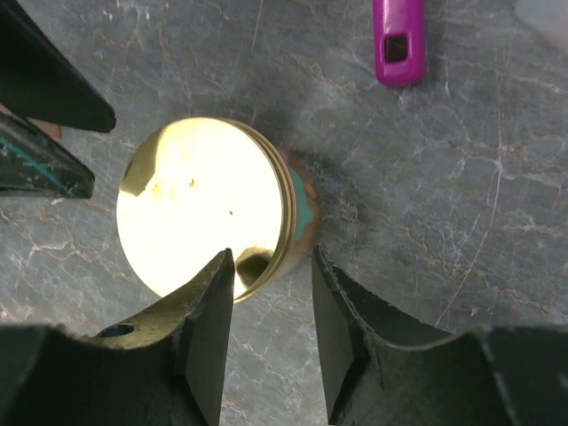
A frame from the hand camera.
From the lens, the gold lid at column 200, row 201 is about 163 mm away.
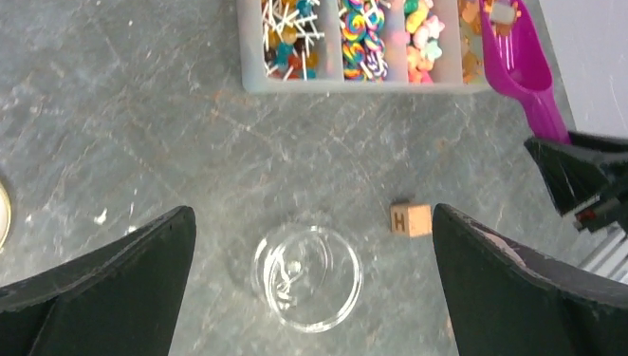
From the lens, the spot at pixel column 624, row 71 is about 550 mm away.
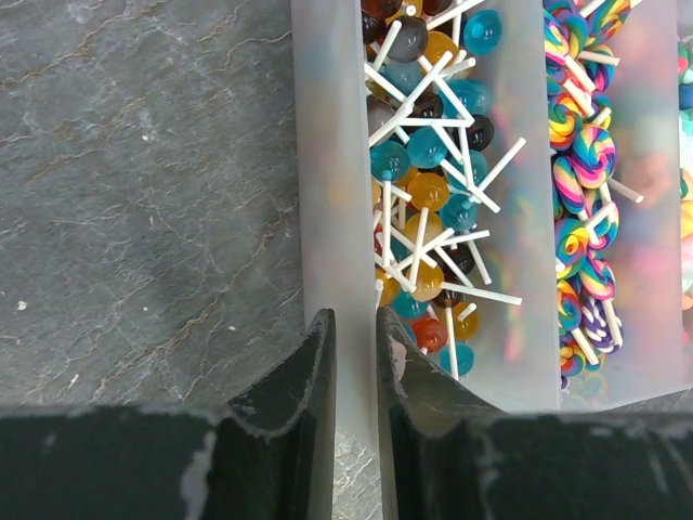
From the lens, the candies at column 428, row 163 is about 158 mm away.
